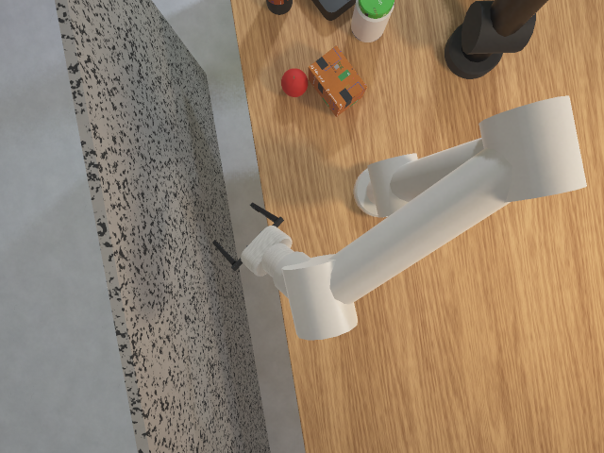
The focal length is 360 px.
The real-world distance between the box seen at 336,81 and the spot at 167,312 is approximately 60 centimeters.
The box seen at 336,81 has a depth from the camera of 76 centimeters.
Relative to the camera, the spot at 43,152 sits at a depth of 151 centimeters.
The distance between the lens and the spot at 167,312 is 75 centimeters.
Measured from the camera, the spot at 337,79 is 76 centimeters away.
